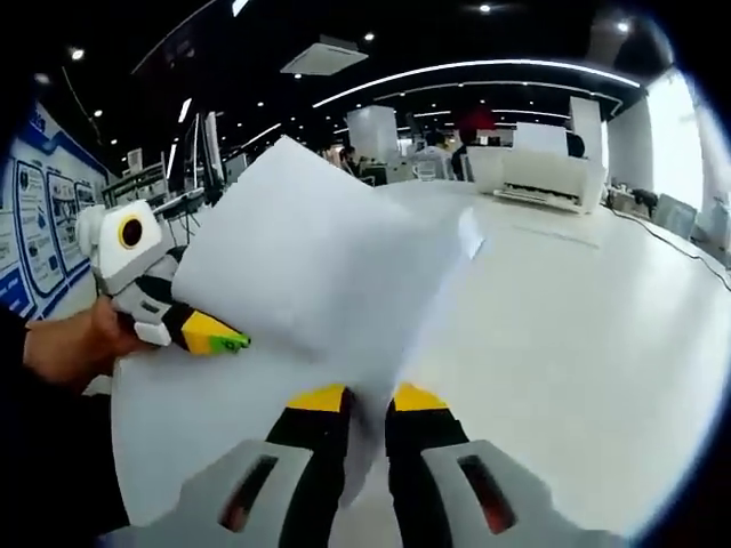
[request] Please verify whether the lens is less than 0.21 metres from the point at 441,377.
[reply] Yes
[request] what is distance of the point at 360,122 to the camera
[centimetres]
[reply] Approx. 473.3 centimetres
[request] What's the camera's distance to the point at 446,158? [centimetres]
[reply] Approx. 216.1 centimetres
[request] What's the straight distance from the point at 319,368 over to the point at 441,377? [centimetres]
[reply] Approx. 7.2 centimetres
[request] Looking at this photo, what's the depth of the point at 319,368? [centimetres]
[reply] Approx. 13.3 centimetres
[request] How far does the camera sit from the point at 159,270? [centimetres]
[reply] Approx. 15.6 centimetres
